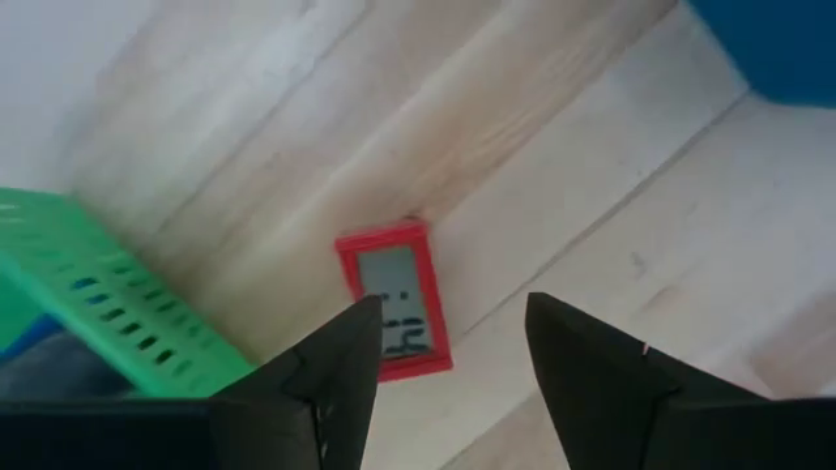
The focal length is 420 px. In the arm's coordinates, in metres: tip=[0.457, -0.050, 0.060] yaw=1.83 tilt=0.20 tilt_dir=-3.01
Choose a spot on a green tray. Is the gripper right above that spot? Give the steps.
Green tray: at (71, 274)
Spot straight below the gripper: (441, 257)
Error right in the image ≈ -0.124 m
Error up in the image ≈ 0.005 m (measured in the arm's xy plane; from this camera angle, the point appears below the landing spot)
Image right, in the arm's axes = (cos(yaw), sin(yaw)) = (cos(1.83), sin(1.83)) = (-0.256, 0.967)
Image up, in the arm's axes = (-sin(yaw), cos(yaw)) = (-0.967, -0.256)
Move = error right * image right + error up * image up = -0.124 * (-0.256, 0.967) + 0.005 * (-0.967, -0.256) = (0.027, -0.121) m
Goal = tip + move = (0.457, -0.050) + (0.027, -0.121) = (0.484, -0.171) m
Length of the move = sqrt(0.027^2 + (-0.121)^2) = 0.124 m
Lined up (within 0.02 m)? 0.124 >= 0.02, so no
